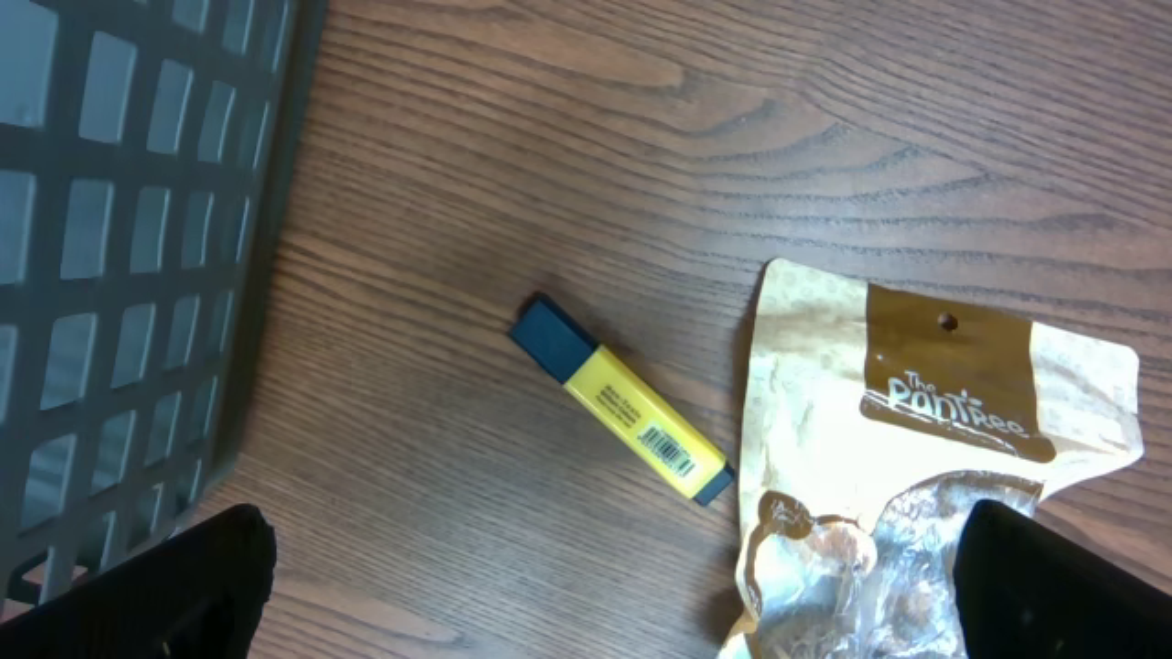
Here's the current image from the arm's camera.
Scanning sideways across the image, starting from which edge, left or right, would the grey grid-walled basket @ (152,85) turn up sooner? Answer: left
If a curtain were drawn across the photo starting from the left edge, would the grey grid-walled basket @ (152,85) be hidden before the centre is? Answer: yes
